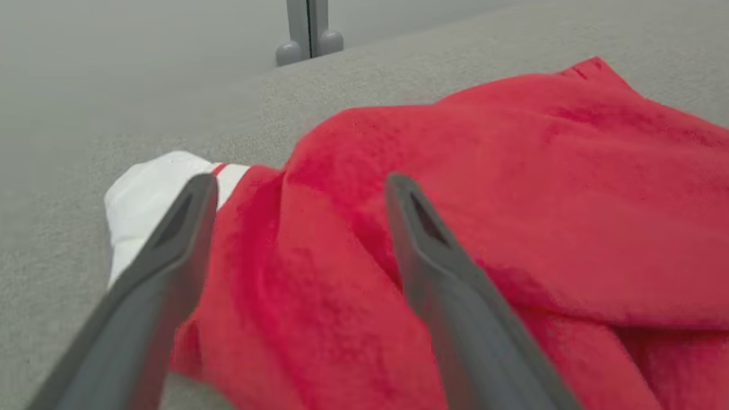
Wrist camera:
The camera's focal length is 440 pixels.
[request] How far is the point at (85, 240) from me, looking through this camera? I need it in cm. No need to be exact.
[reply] Estimated at 21 cm.
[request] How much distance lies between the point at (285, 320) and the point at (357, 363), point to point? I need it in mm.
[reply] About 28 mm apart.
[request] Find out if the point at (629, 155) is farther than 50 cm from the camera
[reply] no
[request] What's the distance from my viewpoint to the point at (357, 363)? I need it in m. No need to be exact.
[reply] Close to 0.14 m.
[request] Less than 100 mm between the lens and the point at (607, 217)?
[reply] no
